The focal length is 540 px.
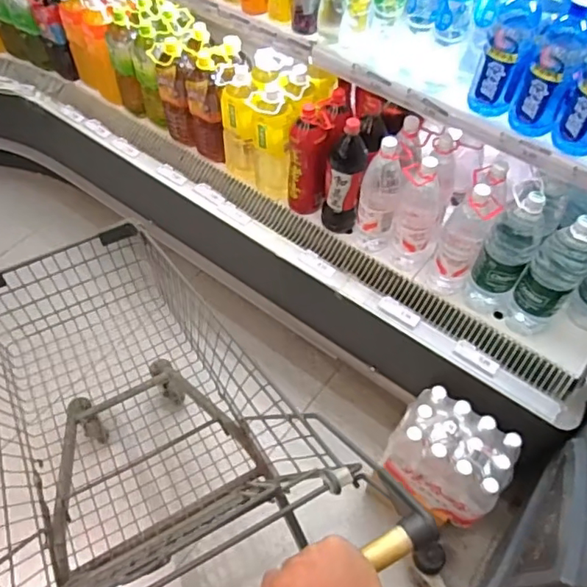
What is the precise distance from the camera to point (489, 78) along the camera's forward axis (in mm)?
1027

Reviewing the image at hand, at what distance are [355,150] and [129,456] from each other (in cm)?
82.4

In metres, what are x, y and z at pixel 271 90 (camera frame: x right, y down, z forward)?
(-0.056, -0.504, 1.344)

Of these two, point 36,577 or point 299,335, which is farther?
point 299,335

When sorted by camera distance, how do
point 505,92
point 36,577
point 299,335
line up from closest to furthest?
point 36,577 → point 505,92 → point 299,335

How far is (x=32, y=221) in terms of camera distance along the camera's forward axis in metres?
2.150

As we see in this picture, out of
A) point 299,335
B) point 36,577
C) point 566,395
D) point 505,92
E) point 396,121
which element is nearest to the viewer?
point 36,577

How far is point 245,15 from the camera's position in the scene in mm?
1295

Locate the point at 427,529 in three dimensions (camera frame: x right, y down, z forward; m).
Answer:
(0.130, 0.229, 0.527)

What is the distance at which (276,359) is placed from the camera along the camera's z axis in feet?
5.795

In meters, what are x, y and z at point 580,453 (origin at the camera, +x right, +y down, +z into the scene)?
(0.552, 0.308, 1.042)

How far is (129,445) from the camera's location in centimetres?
113.4

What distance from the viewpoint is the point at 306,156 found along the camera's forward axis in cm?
131.9

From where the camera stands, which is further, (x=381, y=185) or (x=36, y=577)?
(x=381, y=185)

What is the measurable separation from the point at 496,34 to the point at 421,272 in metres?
0.567

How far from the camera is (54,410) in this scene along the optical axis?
117.0 cm

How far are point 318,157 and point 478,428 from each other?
733 millimetres

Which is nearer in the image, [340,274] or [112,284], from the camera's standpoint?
[112,284]

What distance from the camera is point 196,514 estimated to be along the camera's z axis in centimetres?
106.3

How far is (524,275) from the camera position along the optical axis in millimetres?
1186

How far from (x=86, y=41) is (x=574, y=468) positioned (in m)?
1.711

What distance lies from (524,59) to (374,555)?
2.908ft

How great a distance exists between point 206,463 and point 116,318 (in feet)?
1.304
